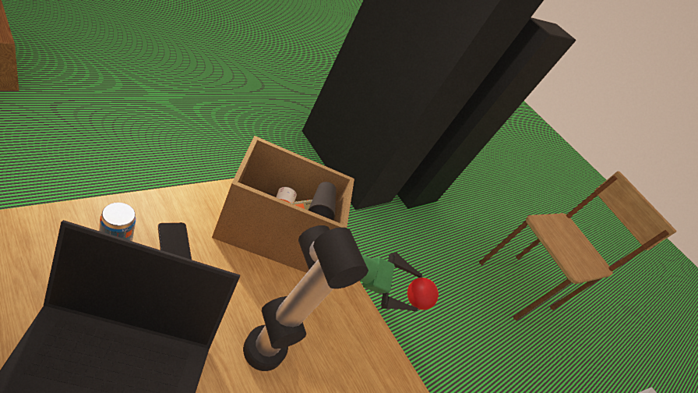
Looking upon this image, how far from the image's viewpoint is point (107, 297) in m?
0.859

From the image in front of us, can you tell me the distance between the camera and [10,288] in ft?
2.825

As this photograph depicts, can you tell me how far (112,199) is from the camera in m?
1.093

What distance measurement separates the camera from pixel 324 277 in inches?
30.07

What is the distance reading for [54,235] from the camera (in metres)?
0.969

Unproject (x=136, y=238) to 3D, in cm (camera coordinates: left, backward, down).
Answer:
(52.3, -105.1, 10.3)

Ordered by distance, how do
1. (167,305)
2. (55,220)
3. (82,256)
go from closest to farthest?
(82,256), (167,305), (55,220)

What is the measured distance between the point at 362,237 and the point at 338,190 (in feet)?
3.908

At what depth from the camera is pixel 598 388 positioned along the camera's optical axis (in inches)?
94.95

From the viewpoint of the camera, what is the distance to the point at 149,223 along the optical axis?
1093 millimetres

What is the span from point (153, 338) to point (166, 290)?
4.94 inches

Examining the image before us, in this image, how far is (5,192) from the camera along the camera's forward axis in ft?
5.556

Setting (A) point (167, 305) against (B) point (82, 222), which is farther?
(B) point (82, 222)

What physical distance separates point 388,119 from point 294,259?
1.239m

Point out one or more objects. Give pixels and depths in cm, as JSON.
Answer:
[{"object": "phone", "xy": [174, 238], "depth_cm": 108.5}, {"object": "laptop", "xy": [119, 320], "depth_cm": 88.6}, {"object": "cup", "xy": [326, 200], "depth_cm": 112.1}]

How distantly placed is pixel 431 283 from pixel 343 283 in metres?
0.398

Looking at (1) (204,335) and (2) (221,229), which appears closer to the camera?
(1) (204,335)

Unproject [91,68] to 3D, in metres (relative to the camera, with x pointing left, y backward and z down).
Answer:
(1.423, -2.357, -0.708)
